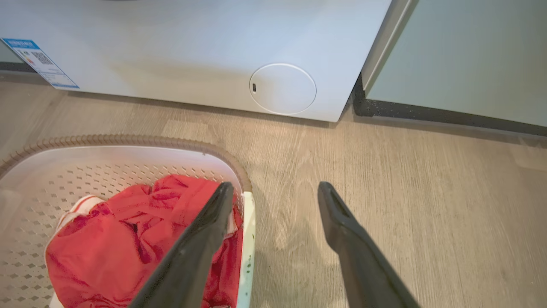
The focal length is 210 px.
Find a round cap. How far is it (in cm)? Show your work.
Location: (283, 89)
Opposite edges: (251, 89), (316, 89)
Apparent size = 316 - 251 = 65 px
Physical size ≈ 10.8 cm
Depth = focal length * physical size / apparent size = 210 * 10.8 / 65 = 34.9 cm
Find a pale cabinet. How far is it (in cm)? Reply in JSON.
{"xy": [470, 56], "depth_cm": 26.4}
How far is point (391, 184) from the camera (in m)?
0.389
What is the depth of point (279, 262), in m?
0.325
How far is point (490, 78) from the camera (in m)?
0.287
